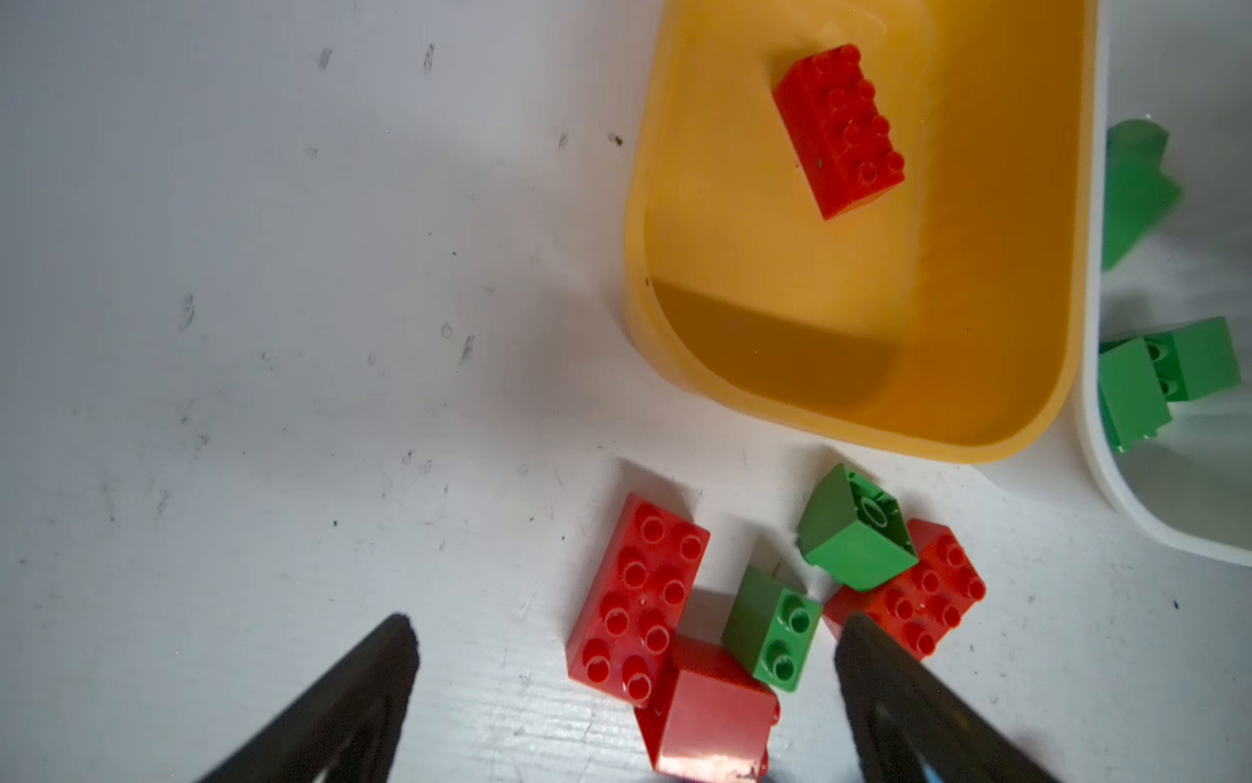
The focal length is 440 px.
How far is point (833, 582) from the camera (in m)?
0.198
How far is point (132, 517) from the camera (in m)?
0.151
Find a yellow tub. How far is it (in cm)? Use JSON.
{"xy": [889, 327], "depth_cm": 21.0}
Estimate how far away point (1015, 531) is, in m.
0.219
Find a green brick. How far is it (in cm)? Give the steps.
Location: (771, 626)
Edges: (730, 615), (810, 643)
Apparent size = sqrt((810 - 730)^2 + (643 - 615)^2) = 85 px
Physical size: about 3.2 cm
Depth = focal length * physical size / apparent size = 440 * 3.2 / 85 = 16.6 cm
